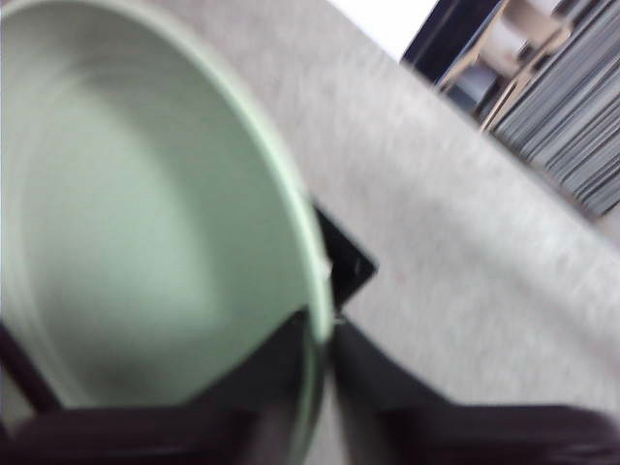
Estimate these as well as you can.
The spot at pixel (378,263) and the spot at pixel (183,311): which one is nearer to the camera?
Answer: the spot at pixel (183,311)
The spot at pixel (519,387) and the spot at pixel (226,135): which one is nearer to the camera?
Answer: the spot at pixel (226,135)
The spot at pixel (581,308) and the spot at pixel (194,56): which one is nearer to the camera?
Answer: the spot at pixel (194,56)
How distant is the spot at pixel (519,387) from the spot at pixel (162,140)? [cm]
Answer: 38.6 centimetres
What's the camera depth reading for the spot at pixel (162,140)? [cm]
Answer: 16.6 centimetres
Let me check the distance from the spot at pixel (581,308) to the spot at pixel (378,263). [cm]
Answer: 31.9 centimetres
